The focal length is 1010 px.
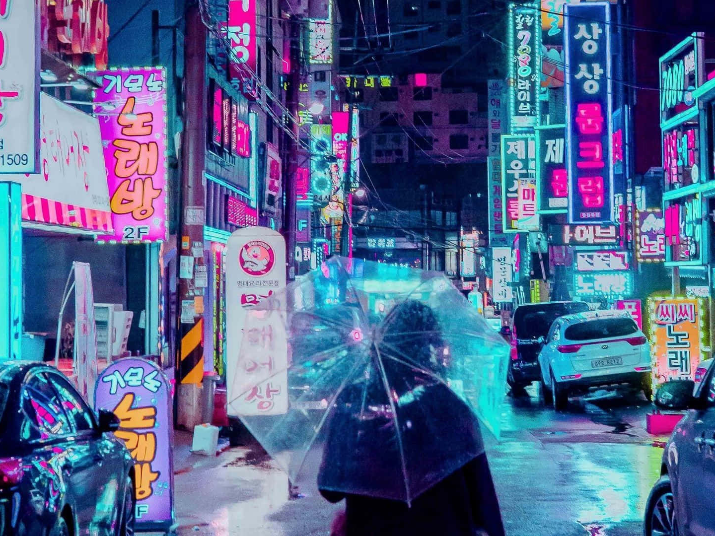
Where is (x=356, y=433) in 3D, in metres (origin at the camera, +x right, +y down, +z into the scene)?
(-0.01, 0.70, 4.28)

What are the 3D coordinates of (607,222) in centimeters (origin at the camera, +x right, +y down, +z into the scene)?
(679, -125, 2746)

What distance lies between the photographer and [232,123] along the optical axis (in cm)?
2297

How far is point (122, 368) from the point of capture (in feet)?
30.2

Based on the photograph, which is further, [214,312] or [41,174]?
[214,312]

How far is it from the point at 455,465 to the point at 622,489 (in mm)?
7636

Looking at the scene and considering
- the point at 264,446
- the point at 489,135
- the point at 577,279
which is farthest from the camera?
the point at 489,135

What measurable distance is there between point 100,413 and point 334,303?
319cm

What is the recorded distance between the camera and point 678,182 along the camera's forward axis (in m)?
23.6

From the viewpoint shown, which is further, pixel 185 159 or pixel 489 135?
pixel 489 135

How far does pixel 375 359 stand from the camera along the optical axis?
444 cm

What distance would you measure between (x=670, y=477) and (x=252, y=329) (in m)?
3.13

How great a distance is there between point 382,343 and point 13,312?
6068mm

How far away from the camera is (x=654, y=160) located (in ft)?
116

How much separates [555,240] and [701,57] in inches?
570

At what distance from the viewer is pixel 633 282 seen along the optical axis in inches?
1194

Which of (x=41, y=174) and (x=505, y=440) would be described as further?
(x=505, y=440)

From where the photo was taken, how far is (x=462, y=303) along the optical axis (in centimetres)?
490

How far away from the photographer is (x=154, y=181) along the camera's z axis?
51.8 ft

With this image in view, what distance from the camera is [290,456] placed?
475 centimetres

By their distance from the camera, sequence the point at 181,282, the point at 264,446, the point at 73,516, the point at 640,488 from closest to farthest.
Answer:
1. the point at 264,446
2. the point at 73,516
3. the point at 640,488
4. the point at 181,282

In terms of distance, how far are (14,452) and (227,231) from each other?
64.1 ft

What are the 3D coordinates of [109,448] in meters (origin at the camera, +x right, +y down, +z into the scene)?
(-1.84, 1.35, 7.56)
